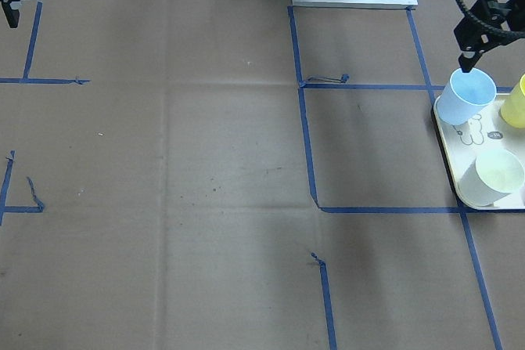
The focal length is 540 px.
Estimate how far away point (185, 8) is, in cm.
106.0
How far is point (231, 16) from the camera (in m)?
1.056
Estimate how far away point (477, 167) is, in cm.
84.9
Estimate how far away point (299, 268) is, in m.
0.816
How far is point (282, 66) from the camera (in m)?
1.004
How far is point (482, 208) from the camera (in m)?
0.870
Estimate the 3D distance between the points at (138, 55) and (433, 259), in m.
0.602
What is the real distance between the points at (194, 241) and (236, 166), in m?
0.145
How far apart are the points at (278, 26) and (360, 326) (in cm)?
55.5
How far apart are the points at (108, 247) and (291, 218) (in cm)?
28.7
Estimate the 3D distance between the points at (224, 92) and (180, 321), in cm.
39.6
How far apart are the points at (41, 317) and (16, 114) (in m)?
0.344
